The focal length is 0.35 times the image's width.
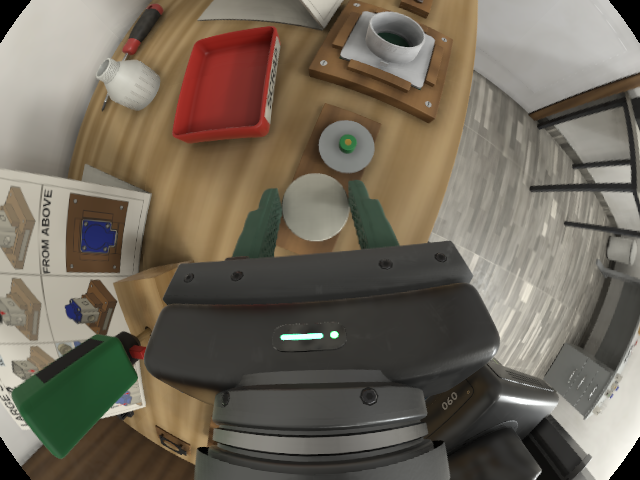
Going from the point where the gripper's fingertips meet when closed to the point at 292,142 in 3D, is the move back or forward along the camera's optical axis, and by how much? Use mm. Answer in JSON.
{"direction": "forward", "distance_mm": 45}

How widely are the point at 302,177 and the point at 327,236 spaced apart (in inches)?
1.85

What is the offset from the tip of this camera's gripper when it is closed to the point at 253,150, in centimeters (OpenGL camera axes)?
(-6.2, 5.8, -4.7)

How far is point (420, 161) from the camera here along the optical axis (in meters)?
0.20

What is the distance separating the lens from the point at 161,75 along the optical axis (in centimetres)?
19.3

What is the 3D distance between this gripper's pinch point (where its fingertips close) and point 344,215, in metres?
0.03

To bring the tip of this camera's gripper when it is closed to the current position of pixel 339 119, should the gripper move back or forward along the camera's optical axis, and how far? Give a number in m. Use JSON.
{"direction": "forward", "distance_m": 0.036}

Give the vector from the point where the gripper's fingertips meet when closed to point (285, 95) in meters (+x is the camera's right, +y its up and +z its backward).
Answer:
(-0.031, 0.117, -0.038)

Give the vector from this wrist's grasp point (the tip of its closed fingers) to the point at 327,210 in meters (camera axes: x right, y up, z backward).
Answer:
(0.010, -0.010, -0.002)

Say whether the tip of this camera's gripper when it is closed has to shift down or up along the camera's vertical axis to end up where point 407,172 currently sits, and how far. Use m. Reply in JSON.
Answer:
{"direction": "up", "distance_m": 0.035}

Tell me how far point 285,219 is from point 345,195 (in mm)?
47

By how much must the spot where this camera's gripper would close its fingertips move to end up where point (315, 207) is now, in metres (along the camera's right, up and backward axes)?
(0.001, -0.008, -0.002)

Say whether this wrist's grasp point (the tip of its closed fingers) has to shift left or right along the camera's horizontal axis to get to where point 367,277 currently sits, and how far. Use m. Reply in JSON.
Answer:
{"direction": "right", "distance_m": 0.019}

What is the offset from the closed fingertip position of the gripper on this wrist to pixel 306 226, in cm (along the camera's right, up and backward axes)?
(-0.6, -2.2, -0.4)

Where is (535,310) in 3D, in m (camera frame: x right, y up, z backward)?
(1.514, -0.495, -1.018)

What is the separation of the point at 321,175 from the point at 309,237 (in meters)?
0.05

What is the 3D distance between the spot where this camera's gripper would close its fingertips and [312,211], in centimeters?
1.1

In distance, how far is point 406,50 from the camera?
0.15 m

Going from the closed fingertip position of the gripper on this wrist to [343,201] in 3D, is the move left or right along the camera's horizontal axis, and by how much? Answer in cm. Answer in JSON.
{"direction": "right", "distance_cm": 2.1}

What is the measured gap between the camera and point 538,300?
1.01 meters
